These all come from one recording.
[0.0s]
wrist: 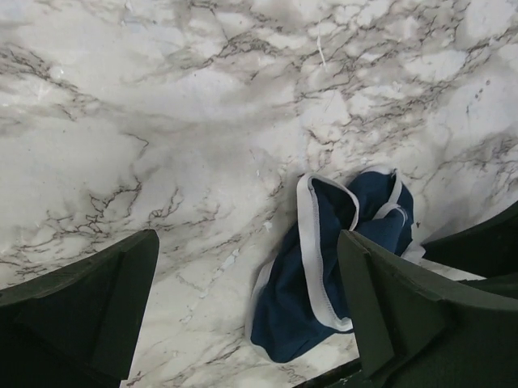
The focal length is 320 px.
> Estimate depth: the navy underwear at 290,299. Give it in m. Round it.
0.24m
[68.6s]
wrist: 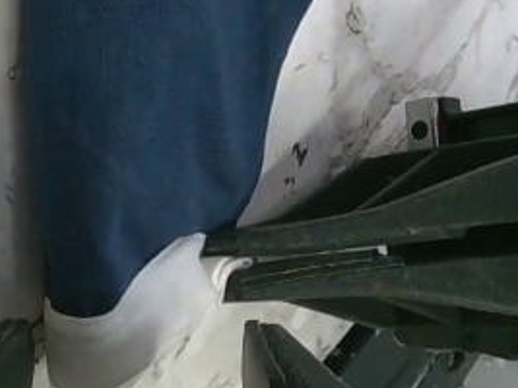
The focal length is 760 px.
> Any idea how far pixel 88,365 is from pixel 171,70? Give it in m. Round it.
0.06m
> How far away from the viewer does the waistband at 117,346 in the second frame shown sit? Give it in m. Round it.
0.15m
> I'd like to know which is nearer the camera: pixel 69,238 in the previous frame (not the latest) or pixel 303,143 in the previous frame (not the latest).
pixel 69,238 in the previous frame (not the latest)
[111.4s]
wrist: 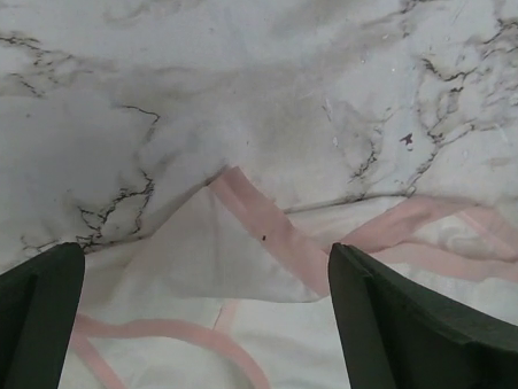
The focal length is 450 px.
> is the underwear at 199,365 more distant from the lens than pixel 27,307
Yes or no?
yes
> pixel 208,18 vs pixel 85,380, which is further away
pixel 85,380
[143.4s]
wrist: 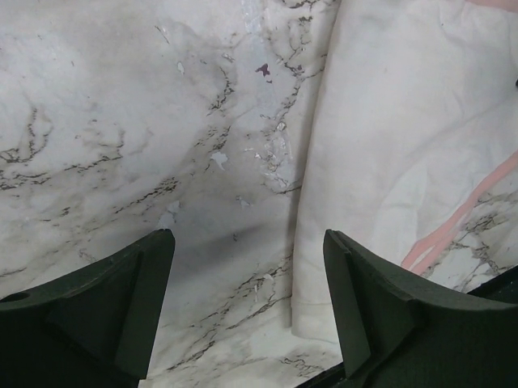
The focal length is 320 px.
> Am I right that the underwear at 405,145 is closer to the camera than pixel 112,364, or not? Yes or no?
no
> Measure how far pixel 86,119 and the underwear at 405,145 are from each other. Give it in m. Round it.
0.17m
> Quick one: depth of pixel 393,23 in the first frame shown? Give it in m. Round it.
0.25m
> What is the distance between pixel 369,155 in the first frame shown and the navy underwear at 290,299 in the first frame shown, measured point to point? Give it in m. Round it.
0.14m
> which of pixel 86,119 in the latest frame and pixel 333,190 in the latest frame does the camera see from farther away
pixel 333,190 in the latest frame
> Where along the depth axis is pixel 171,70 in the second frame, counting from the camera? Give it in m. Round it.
0.14m
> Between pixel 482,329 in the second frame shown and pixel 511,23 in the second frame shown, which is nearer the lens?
pixel 482,329 in the second frame shown
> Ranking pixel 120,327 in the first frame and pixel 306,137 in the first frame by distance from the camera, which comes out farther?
pixel 306,137 in the first frame
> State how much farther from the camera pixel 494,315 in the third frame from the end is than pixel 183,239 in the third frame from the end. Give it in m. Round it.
0.05m
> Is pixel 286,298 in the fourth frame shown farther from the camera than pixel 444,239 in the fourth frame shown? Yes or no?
no
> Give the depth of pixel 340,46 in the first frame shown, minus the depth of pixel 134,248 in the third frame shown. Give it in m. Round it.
0.05m
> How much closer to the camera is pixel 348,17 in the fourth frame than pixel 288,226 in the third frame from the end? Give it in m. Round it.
0.03m
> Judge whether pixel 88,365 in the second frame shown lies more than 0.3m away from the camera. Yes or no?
no
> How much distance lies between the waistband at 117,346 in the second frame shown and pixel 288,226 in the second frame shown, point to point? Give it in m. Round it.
0.05m
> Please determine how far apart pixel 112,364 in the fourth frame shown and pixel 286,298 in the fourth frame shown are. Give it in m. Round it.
0.12m
